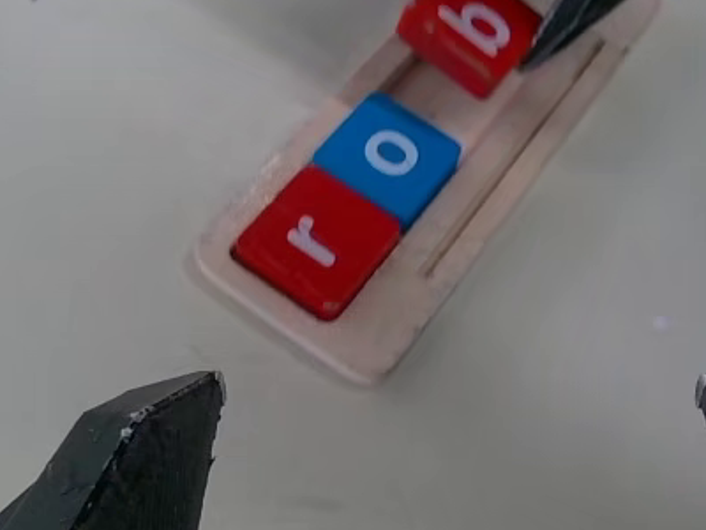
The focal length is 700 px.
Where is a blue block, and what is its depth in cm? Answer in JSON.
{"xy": [385, 151], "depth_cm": 18.8}
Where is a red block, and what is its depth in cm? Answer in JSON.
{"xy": [466, 25], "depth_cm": 18.1}
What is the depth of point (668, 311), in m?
0.19
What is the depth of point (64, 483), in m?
0.07
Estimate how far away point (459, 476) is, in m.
0.17
